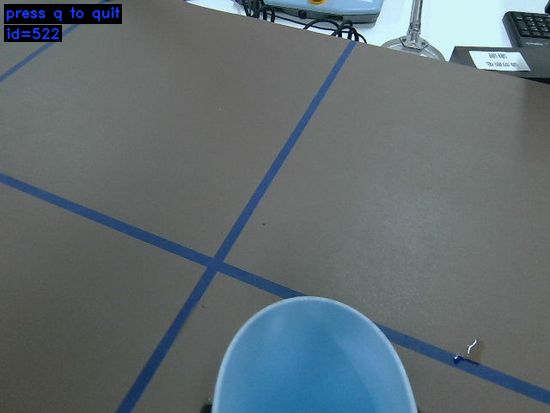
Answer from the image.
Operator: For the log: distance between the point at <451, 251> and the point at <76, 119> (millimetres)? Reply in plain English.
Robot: That's roughly 435 mm.
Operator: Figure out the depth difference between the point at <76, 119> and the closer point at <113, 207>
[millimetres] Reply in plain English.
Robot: Roughly 79 mm farther from the camera.
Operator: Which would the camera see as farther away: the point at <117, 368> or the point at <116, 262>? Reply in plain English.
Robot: the point at <116, 262>
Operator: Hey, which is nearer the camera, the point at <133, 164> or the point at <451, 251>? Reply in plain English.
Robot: That would be the point at <451, 251>.
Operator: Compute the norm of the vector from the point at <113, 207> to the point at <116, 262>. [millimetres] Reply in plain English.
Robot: Just about 63 mm.
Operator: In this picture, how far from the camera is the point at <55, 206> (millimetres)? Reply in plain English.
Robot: 394 mm or so.
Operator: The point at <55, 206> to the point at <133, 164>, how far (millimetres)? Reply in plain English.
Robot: approx 87 mm
